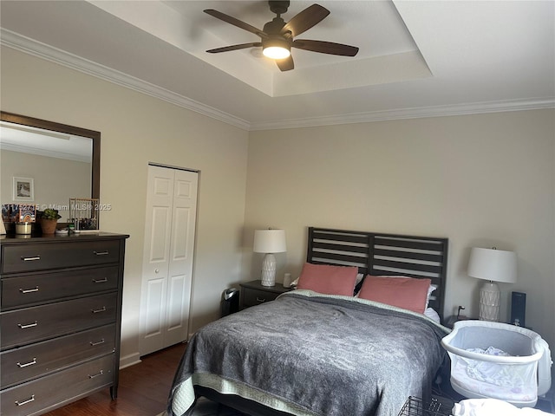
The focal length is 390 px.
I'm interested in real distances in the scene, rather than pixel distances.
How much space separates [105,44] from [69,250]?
4.61 ft

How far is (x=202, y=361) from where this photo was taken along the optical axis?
257cm

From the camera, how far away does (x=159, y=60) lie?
9.41 feet

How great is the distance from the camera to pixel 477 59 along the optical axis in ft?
8.50

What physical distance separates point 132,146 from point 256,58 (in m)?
1.34

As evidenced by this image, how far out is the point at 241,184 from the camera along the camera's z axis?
4848mm

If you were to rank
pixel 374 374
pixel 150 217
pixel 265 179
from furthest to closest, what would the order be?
pixel 265 179 > pixel 150 217 > pixel 374 374

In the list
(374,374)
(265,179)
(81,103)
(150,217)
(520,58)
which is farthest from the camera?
(265,179)

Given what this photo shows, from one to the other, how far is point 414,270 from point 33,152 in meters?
3.36

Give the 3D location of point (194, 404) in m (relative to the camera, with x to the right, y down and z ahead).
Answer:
(-0.58, 1.38, 2.74)

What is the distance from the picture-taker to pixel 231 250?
4746mm

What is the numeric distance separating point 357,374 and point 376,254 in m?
1.99

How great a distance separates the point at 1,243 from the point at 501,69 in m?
3.40

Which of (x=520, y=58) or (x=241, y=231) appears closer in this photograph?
(x=520, y=58)

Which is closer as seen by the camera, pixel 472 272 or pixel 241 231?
pixel 472 272

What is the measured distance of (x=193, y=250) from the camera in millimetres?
4273

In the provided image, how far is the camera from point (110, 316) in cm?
285

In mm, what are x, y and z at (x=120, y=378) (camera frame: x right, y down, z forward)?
(-1337, 1447, 3311)

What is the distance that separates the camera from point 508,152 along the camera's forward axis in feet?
11.4

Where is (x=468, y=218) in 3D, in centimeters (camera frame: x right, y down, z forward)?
(177, 10, 360)

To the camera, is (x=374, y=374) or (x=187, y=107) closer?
(x=374, y=374)

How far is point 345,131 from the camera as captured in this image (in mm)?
4250

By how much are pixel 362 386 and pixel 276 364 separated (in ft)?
1.71
